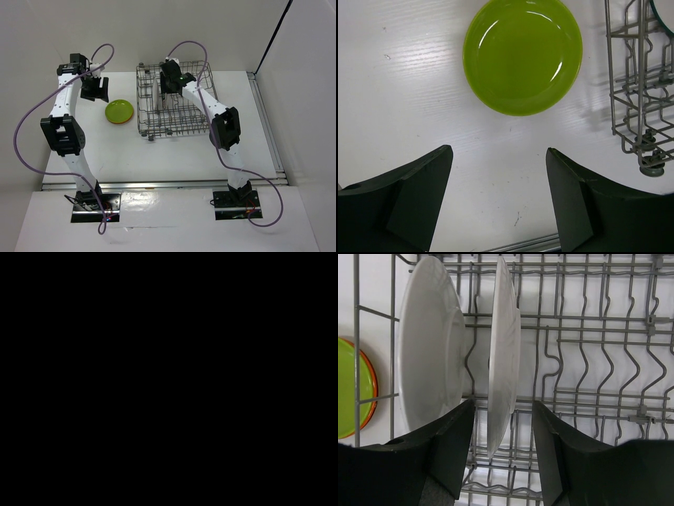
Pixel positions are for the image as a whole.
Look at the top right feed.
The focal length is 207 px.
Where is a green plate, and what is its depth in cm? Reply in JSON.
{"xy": [523, 55], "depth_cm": 27.2}
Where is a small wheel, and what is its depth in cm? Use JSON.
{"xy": [652, 168], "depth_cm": 28.3}
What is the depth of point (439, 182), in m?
0.126
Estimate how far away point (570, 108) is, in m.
0.325
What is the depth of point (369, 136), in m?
0.303
